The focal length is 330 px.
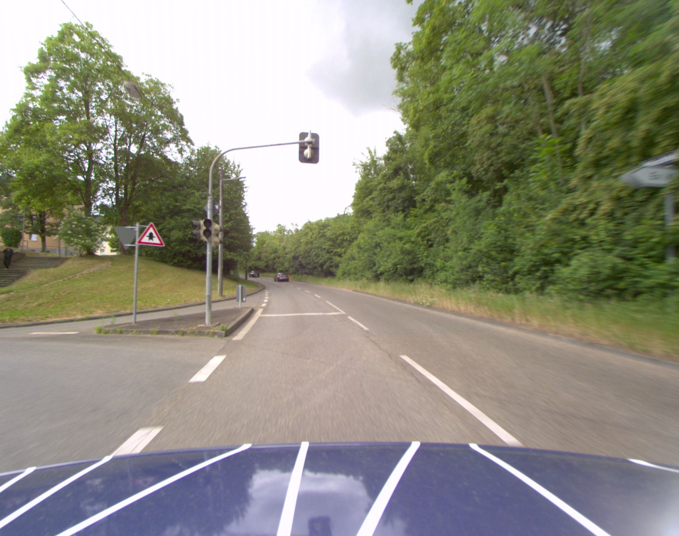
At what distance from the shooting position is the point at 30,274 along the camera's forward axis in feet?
63.1

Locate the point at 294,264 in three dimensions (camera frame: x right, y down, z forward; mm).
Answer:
(-9236, -614, 61579)

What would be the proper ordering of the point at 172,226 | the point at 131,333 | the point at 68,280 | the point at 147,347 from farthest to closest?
the point at 172,226
the point at 68,280
the point at 131,333
the point at 147,347

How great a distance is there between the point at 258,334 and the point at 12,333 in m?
9.28

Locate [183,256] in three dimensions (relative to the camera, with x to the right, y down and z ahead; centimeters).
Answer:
(-1559, -117, 3046)

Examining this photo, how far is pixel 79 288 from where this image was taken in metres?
17.5

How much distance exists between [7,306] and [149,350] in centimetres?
1282

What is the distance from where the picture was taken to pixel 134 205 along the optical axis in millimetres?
33575

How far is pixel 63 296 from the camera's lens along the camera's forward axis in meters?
15.9

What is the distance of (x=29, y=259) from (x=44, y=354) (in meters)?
24.8

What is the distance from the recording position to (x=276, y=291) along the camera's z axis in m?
29.8

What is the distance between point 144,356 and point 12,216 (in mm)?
49500

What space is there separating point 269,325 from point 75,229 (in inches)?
957

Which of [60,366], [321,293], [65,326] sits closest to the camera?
[60,366]

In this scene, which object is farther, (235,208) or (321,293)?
(235,208)

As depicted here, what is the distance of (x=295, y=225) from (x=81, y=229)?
48371 millimetres

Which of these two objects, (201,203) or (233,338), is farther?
(201,203)

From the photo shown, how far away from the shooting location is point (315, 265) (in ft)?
159

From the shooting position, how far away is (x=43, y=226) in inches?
1533

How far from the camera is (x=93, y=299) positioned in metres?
16.4

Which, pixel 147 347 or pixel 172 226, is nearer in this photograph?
pixel 147 347

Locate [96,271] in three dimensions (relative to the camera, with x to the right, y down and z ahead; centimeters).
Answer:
(-1810, 20, 2220)

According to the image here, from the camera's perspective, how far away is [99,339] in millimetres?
8639
